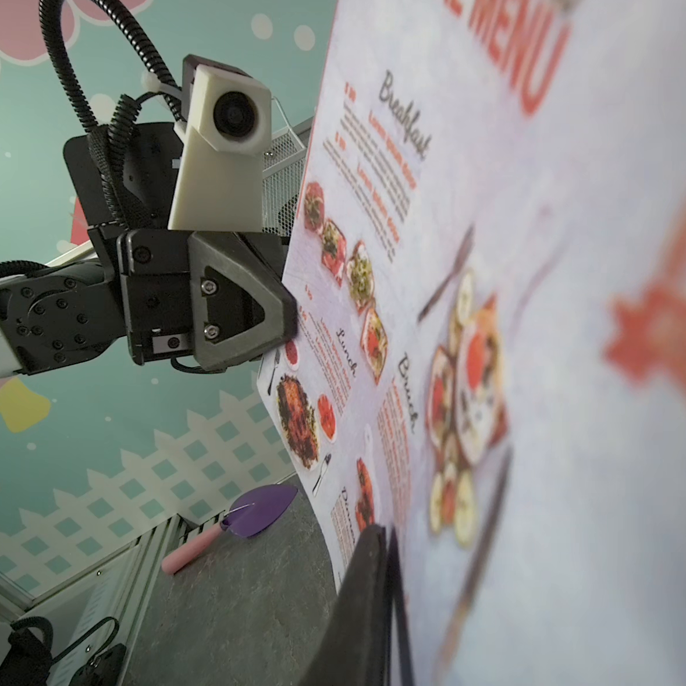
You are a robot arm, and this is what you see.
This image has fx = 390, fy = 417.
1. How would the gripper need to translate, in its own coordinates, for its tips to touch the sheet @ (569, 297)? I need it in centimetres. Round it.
2 right; 7 up; 1 back
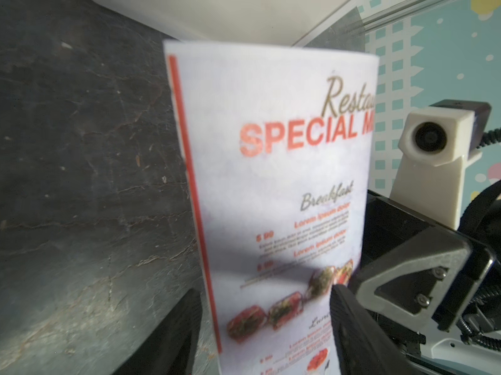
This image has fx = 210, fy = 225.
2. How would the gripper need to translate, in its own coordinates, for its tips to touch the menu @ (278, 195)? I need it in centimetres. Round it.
1 right; 5 up; 0 forward
